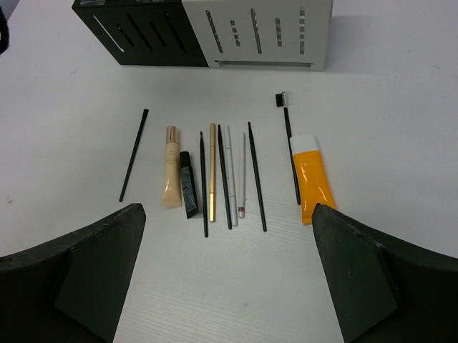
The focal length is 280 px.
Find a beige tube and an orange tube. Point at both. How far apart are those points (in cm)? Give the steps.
Beige tube: pixel (170, 168), depth ≈ 41.1 cm
Orange tube: pixel (311, 179), depth ≈ 35.4 cm
Difference across the image ≈ 18.9 cm
Depth difference = 41.1 - 35.4 = 5.7 cm
Distance = √(difference across the image² + depth difference²) = √(18.9² + 5.7²) = 19.7 cm
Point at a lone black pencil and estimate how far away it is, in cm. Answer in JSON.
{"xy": [133, 156], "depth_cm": 45.2}
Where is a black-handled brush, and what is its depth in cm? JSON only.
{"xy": [290, 150], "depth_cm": 39.2}
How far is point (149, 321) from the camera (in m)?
0.357
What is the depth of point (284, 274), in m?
0.339
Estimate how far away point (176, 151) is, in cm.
42.5
